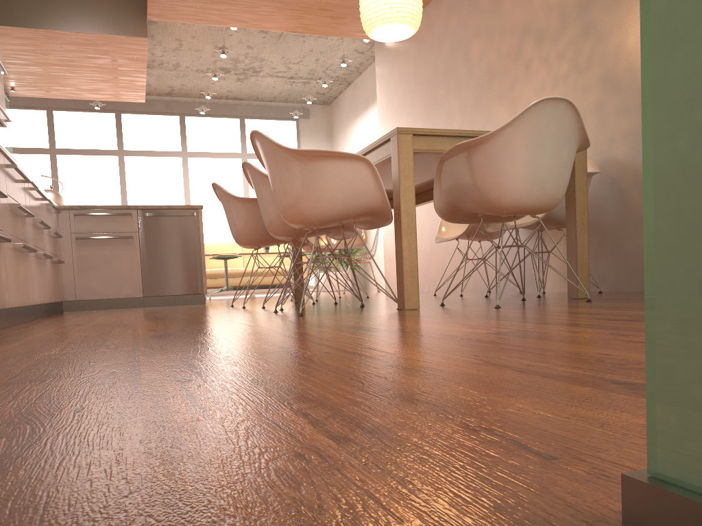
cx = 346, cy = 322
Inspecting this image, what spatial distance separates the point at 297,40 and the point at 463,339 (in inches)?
308

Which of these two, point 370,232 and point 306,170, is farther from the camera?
point 370,232

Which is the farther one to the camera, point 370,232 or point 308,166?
point 370,232

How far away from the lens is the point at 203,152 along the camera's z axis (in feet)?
34.1

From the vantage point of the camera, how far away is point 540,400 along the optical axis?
66cm

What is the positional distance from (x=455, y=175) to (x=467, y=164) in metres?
0.11

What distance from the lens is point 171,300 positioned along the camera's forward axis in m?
5.44

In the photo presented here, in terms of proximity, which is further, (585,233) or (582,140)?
(585,233)

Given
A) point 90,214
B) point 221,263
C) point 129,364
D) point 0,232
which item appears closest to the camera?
point 129,364

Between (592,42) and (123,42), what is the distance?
4457 millimetres

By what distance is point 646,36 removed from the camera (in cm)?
31

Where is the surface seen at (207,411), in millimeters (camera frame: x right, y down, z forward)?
(-158, 102, 688)

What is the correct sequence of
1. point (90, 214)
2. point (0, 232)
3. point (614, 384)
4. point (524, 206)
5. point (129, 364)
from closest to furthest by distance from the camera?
point (614, 384) < point (129, 364) < point (524, 206) < point (0, 232) < point (90, 214)

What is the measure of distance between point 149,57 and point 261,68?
161 cm

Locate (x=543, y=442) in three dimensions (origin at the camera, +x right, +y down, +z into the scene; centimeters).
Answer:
(16, 10, 50)

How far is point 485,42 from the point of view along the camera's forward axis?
5004mm

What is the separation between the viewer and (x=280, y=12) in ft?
19.4

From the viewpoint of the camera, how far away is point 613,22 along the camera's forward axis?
12.1 feet

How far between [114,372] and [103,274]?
4523 millimetres

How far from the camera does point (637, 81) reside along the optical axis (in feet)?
11.6

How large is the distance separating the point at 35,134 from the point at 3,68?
5.41 meters

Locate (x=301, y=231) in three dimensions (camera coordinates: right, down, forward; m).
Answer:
(-0.26, -0.51, 3.45)

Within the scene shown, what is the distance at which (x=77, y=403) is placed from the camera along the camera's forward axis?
0.77 m
